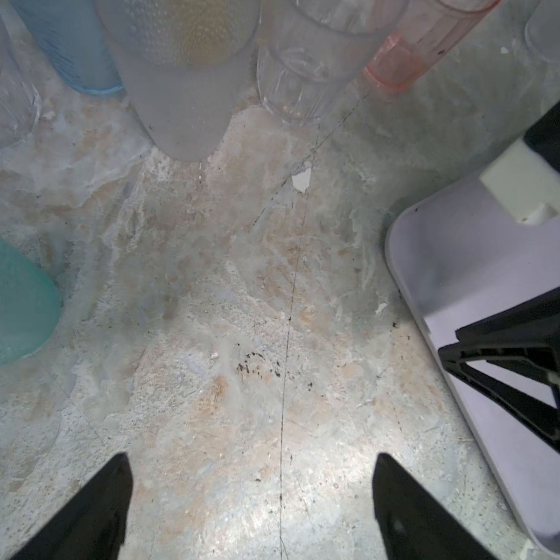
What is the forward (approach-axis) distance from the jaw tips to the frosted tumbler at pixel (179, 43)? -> About 4.3 in
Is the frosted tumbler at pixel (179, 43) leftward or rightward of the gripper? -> Left
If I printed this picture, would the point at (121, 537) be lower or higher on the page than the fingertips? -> Lower
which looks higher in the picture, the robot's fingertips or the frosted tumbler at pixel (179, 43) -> The frosted tumbler at pixel (179, 43)
